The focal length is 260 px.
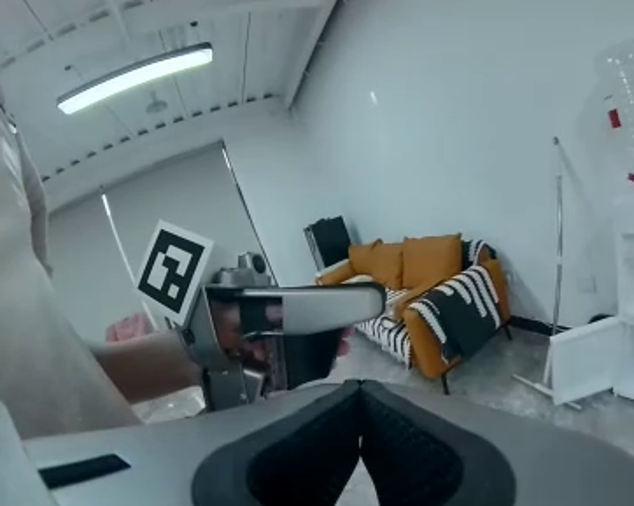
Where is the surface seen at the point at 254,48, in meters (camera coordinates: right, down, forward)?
(-0.678, -2.017, 2.264)

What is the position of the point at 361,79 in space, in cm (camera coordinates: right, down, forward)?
(33.2, -144.6, 195.1)

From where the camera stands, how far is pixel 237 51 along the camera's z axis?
7.314 ft

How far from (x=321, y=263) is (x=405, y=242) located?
136.5 cm

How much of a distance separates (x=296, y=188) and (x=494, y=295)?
110.67 inches

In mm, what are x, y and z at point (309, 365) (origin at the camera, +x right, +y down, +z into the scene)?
(-8, 96, 219)

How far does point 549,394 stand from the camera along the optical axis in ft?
2.757

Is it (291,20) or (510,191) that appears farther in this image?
(291,20)

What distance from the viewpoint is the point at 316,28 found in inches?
77.28

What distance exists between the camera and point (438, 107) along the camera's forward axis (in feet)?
4.503

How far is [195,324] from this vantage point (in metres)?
0.177

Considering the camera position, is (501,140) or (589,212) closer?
(589,212)

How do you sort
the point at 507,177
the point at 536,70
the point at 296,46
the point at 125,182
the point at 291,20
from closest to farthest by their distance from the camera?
the point at 536,70, the point at 507,177, the point at 291,20, the point at 296,46, the point at 125,182

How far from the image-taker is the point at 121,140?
296.4 centimetres

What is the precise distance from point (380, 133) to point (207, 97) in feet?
7.252

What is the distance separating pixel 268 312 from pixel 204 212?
363.9 centimetres

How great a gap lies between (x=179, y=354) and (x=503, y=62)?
1542mm

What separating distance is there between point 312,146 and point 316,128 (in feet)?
1.141

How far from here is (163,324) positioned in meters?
3.392

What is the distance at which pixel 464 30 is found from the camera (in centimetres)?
98.3

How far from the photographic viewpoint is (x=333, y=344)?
0.215 m

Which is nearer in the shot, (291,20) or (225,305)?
(225,305)

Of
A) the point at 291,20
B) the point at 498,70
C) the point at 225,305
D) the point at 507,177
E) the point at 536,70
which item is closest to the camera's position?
the point at 225,305
